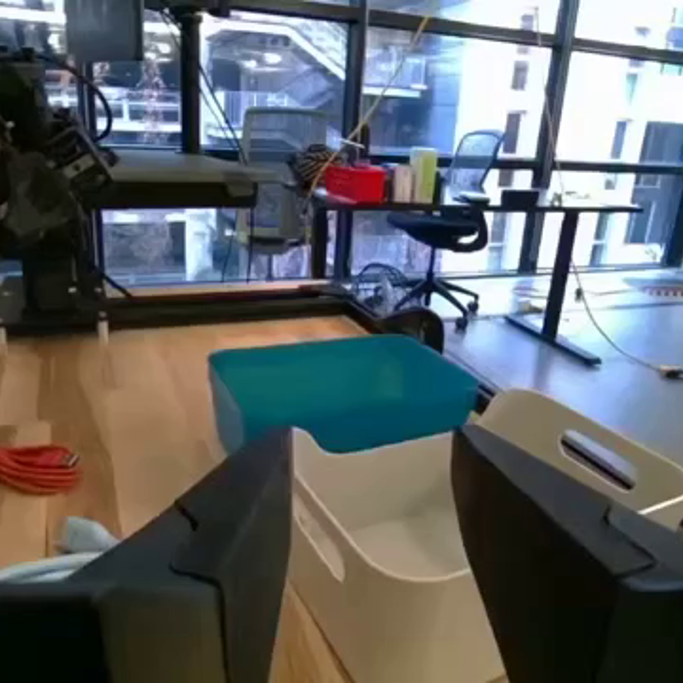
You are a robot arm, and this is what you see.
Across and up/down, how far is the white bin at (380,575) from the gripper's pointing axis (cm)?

Right 1.1 cm, then down 11.0 cm.

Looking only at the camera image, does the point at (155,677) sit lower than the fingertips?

Yes.

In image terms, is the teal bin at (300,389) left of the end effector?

Yes.

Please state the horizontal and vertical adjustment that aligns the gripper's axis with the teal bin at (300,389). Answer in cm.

Left 2.9 cm, then down 14.1 cm.

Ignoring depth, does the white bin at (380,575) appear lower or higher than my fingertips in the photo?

Lower.

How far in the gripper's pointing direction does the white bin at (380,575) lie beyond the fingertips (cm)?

Approximately 9.3 cm.

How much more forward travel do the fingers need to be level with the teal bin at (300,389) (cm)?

Approximately 32.7 cm.

